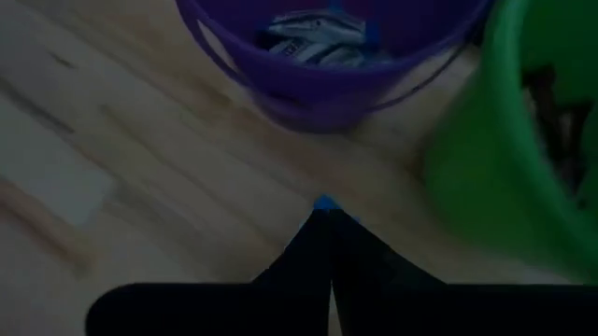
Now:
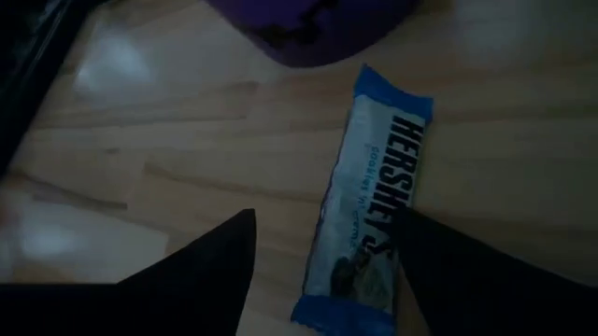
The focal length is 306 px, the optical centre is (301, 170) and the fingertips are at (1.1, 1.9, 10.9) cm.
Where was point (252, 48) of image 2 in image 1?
[229, 76]
